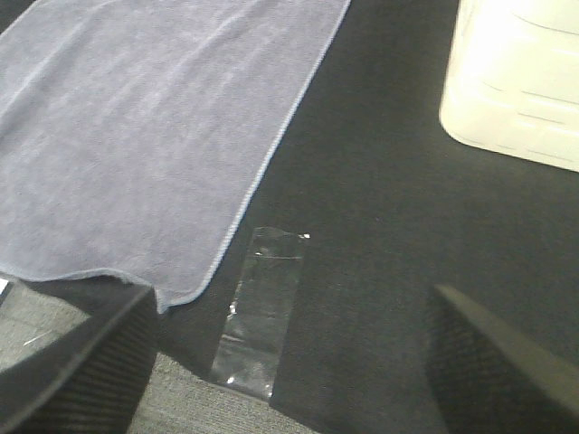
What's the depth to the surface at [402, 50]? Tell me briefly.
Somewhere near 47.6cm.
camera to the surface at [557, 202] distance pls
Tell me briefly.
Roughly 38.8cm.
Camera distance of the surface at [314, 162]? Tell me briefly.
Somewhere near 40.3cm.
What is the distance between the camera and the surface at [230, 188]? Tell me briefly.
Around 38.8cm.
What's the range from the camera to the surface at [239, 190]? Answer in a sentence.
It's roughly 38.7cm from the lens.
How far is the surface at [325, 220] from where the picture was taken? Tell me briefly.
About 37.5cm.
